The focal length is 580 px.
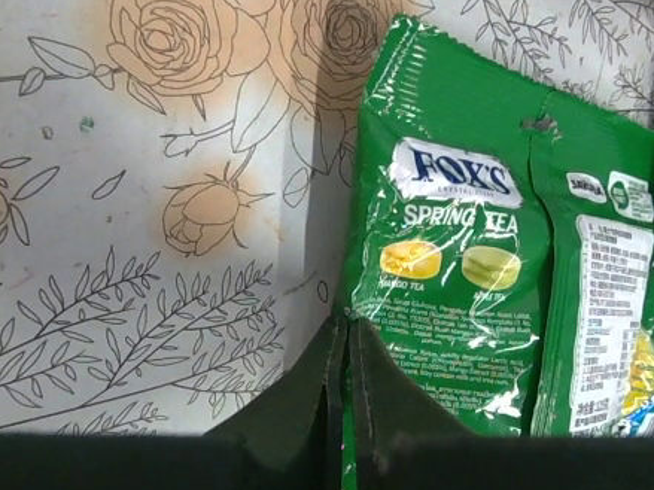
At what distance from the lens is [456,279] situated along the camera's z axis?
150 millimetres

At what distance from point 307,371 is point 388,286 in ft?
0.15

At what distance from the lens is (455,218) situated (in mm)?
145

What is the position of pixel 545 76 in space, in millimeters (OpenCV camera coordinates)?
(68, -52, 176)

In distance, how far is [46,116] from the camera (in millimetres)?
117

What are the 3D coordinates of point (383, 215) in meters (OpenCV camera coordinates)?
(0.014, -0.007, 0.139)

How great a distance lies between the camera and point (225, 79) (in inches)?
5.19

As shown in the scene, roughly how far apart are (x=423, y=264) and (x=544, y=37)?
0.08m

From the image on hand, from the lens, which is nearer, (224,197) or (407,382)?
(407,382)

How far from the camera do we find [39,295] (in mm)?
124

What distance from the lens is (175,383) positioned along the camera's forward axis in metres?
0.14

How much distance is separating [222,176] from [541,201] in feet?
0.29

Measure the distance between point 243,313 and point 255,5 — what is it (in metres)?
0.07

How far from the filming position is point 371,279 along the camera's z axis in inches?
5.58

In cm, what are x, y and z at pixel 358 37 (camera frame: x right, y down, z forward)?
(0.8, -5.1, 14.4)

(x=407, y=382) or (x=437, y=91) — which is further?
(x=437, y=91)

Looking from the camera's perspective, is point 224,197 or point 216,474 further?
point 224,197

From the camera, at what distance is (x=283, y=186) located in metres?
0.14

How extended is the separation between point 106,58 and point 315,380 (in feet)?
0.25

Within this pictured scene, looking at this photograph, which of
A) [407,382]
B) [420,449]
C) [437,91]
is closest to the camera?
[420,449]

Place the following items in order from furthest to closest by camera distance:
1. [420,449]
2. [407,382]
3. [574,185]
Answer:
[574,185]
[407,382]
[420,449]

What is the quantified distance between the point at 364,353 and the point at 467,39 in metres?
0.10

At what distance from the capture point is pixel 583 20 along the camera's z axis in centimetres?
17.8
